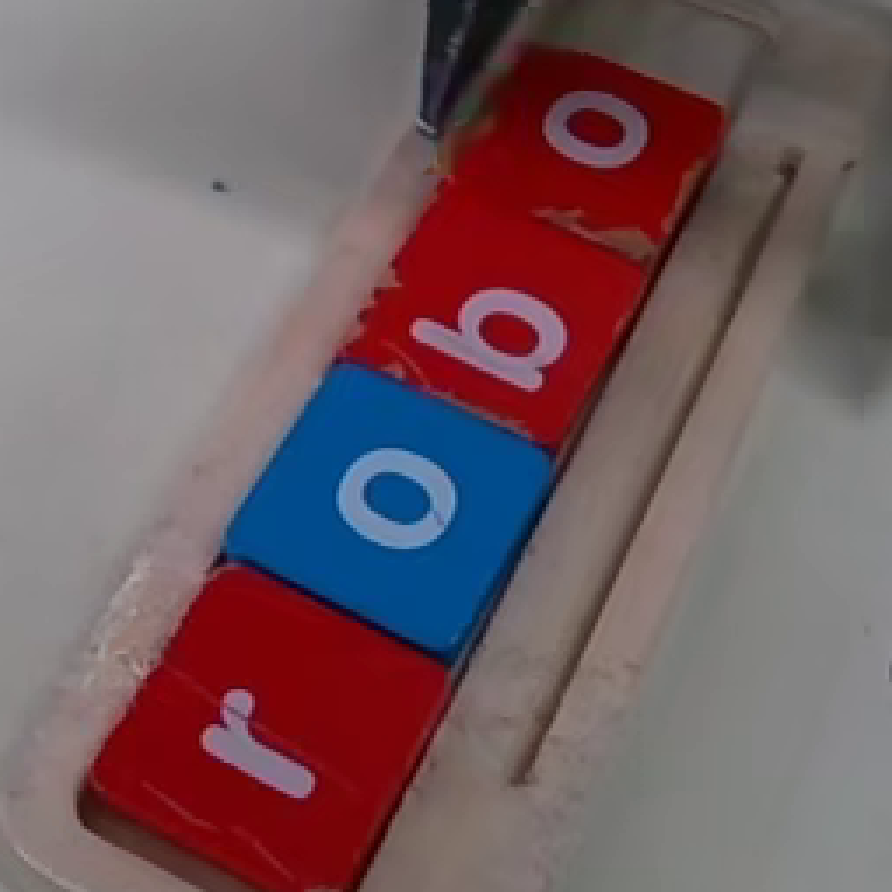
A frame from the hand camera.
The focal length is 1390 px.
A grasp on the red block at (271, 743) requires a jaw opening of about 3.1 cm.
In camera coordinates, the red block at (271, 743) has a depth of 15.5 cm.
